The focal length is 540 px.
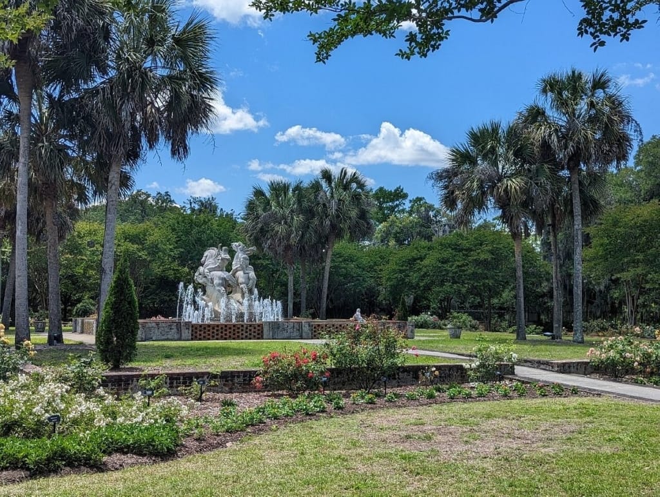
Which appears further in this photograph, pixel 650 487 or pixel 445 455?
pixel 445 455

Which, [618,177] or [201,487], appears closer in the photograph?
[201,487]

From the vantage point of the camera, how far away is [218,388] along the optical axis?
809 cm

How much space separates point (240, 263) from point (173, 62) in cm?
998

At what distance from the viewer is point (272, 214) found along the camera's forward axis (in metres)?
30.6

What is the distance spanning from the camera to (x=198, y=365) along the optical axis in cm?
1093

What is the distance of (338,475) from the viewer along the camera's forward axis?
4078 millimetres

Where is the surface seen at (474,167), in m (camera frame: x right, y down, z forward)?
(5.53, -3.10, 20.77)

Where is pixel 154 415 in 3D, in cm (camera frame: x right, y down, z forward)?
(-178, 169, 550)

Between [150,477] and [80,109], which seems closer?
[150,477]

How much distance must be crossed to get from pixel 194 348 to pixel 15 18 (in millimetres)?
10435

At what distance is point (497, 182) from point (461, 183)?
1.36m

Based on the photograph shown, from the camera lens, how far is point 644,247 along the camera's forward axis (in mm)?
24469

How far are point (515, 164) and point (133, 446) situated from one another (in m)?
18.5

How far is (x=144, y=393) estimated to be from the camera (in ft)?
21.9

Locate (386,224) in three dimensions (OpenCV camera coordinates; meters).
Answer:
(5.38, -2.27, 51.81)

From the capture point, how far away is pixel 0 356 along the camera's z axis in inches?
309

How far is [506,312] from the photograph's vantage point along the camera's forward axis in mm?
38531

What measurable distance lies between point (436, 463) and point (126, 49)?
1382cm

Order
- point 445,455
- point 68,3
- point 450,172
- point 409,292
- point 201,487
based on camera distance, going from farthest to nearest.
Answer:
point 409,292 → point 450,172 → point 68,3 → point 445,455 → point 201,487

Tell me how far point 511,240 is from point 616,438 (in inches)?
1079

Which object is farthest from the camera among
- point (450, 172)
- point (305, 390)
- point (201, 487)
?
point (450, 172)

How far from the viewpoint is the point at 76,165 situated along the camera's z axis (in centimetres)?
1620
